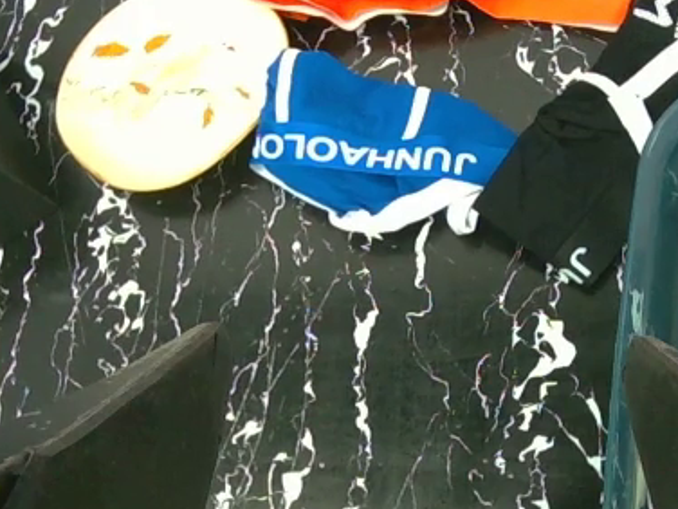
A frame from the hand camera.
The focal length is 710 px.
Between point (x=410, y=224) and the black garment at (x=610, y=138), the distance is 5.8 in.
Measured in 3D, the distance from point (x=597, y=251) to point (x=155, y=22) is 16.7 in.
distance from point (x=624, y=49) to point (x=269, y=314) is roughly 12.3 in
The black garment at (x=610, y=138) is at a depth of 17.4 in.
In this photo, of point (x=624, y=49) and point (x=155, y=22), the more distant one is point (x=155, y=22).
